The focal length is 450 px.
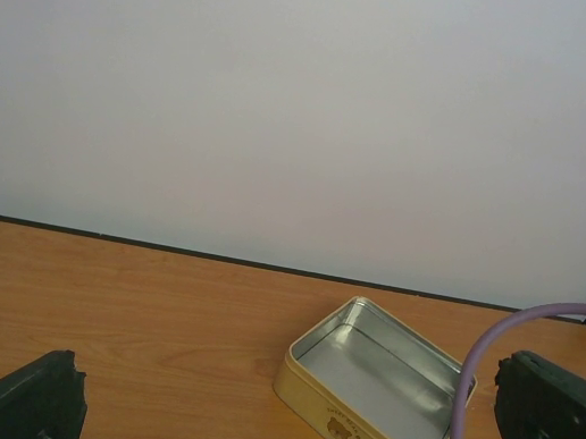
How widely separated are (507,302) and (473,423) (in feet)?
1.245

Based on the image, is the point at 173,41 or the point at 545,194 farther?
the point at 545,194

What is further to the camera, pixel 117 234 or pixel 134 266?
pixel 117 234

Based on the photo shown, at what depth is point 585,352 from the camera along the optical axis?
78.1 cm

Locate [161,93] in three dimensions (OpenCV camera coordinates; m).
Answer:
(-0.170, -0.164, 0.573)

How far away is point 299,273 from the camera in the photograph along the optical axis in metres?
0.733

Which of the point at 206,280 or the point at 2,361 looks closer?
the point at 2,361

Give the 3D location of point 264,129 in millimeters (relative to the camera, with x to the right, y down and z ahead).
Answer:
(-40, -124, 617)

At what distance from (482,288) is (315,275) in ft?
1.082

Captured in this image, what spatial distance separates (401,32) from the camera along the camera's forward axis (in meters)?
0.575

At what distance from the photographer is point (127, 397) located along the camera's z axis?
0.432m

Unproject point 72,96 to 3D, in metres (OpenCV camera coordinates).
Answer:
(-0.283, -0.157, 0.560)

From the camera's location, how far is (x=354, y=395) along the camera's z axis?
0.526 m

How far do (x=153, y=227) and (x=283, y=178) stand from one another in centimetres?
21.1

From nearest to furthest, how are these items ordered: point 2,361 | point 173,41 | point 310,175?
1. point 2,361
2. point 173,41
3. point 310,175

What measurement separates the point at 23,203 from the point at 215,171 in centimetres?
27.9

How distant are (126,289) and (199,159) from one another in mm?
203

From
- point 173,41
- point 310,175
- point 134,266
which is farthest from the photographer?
point 310,175

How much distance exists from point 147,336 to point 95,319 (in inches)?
2.42

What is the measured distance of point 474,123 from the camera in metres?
0.656

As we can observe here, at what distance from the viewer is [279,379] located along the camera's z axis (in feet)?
1.595

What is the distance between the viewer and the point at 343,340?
0.603 m

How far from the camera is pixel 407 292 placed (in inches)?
31.16
